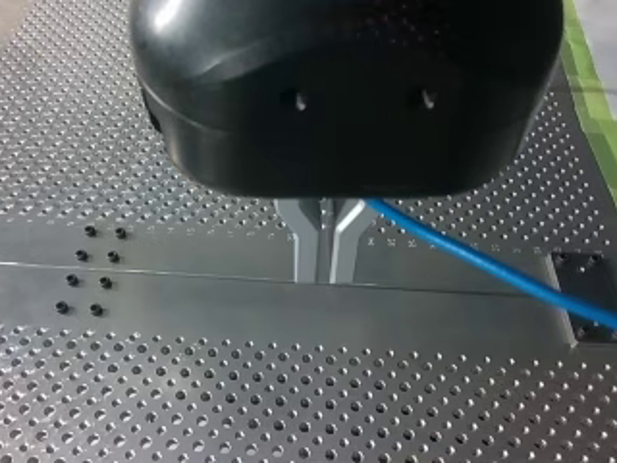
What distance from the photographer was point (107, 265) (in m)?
0.542

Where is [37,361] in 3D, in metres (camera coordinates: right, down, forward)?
(-0.224, 0.108, 0.474)

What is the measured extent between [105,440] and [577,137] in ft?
1.958

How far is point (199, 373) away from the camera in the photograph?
475 millimetres

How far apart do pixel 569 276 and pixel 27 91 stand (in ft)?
2.107

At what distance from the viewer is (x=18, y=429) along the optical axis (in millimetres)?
436

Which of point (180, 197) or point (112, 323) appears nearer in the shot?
point (112, 323)

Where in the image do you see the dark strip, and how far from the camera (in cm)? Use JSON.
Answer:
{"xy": [182, 290], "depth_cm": 52.8}

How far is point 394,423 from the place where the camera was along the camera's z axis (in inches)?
18.20

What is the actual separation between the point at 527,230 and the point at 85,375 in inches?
17.19

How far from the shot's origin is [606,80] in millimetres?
783

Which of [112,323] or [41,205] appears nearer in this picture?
[112,323]

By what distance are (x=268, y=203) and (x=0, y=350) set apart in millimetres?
283

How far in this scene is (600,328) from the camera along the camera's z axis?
0.522m

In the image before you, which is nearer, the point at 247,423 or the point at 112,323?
the point at 247,423

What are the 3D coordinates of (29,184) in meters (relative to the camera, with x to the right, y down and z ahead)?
(-0.294, -0.050, 0.608)

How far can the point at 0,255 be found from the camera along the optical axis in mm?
542

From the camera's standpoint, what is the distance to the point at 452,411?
0.467m
